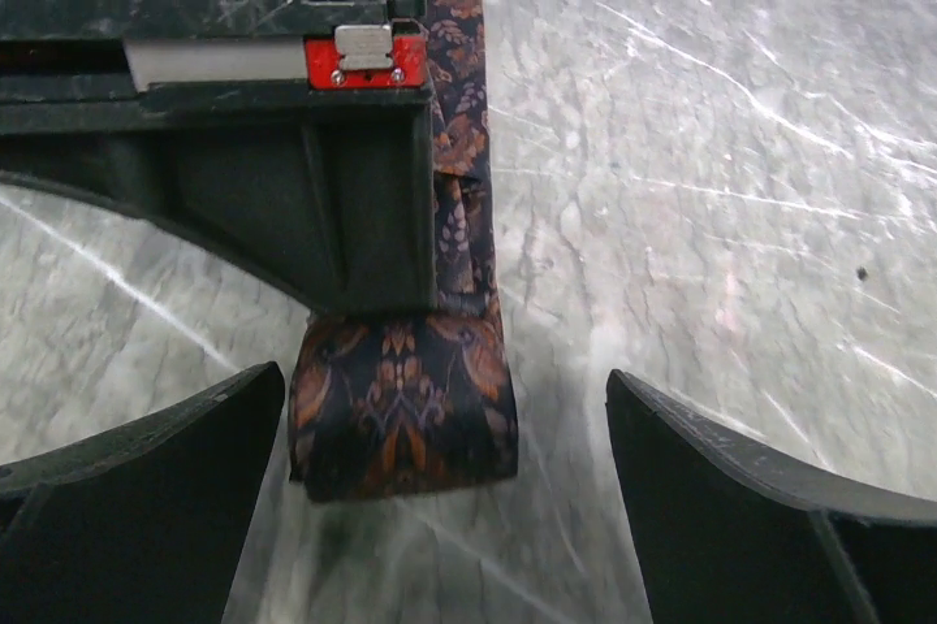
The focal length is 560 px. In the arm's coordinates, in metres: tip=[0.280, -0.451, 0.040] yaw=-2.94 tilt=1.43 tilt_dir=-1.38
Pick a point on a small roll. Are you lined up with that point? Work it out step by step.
Small roll: pixel (402, 403)
Where the gripper would land if lowered straight down: (442, 381)
Offset right in the image ≈ -0.008 m
Offset up in the image ≈ -0.016 m
Image right, in the arm's axes = (cos(yaw), sin(yaw)) = (cos(-2.94), sin(-2.94)) = (-0.980, -0.200)
Image up, in the arm's axes = (-sin(yaw), cos(yaw)) = (0.200, -0.980)
Move = offset right × image right + offset up × image up = -0.008 × (-0.980, -0.200) + (-0.016) × (0.200, -0.980) = (0.005, 0.017) m
New position = tip + move = (0.280, -0.451) + (0.005, 0.017) = (0.285, -0.434) m
Distance to move = √(0.005² + 0.017²) = 0.018 m
Lined up (within 0.02 m)? 0.018 < 0.02, so yes
